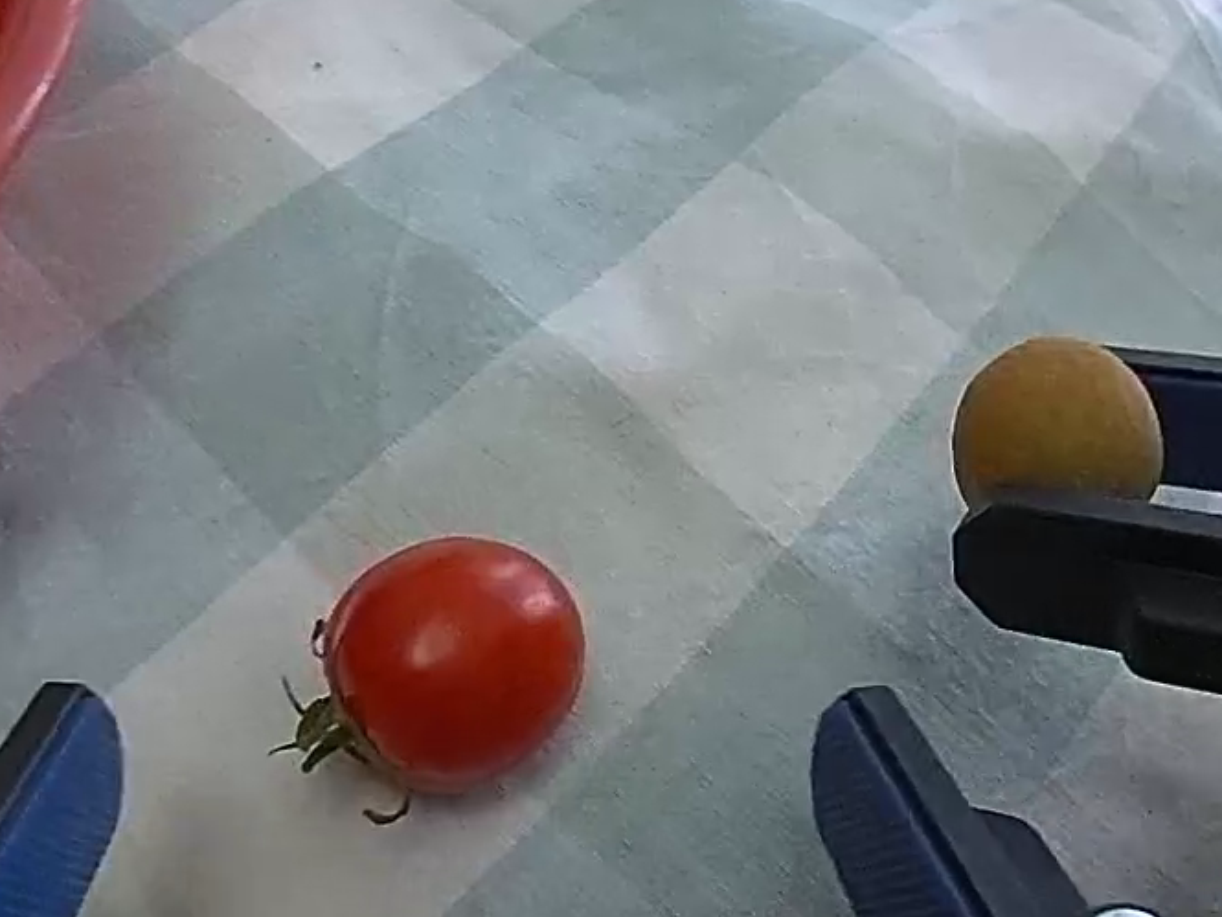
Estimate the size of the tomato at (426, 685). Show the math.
True size ~ 3.7 cm
Endpoints: (353, 759), (546, 566)
Size in the image = sqrt((546 - 353)**2 + (759 - 566)**2) = 273 px
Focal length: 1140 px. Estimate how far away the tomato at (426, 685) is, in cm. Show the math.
Distance from the camera = focal length * true size / size in the image = 1140 * 3.7 / 273 = 15.5 cm
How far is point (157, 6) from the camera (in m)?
0.257
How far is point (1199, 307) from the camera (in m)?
0.205
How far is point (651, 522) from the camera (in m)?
0.182
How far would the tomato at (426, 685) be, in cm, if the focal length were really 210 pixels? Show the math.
Distance from the camera = focal length * true size / size in the image = 210 * 3.7 / 273 = 2.8 cm
